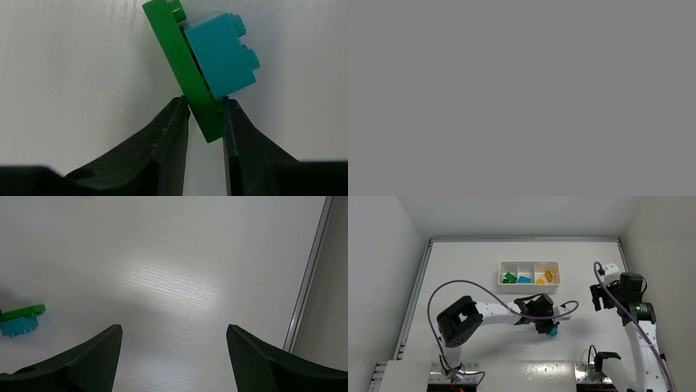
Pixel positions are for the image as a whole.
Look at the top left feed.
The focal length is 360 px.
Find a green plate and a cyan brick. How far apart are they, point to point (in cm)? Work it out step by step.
Green plate: at (169, 45), depth ≈ 14.7 cm
Cyan brick: at (221, 54), depth ≈ 14.4 cm
Gap in the image plane ≈ 2.2 cm
Depth gap = 14.7 - 14.4 = 0.3 cm
Distance = sqrt(gap in the image plane^2 + depth gap^2) = sqrt(2.2^2 + 0.3^2) = 2.2 cm
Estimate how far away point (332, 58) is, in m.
0.183
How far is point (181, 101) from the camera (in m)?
0.141
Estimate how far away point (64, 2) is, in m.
0.164
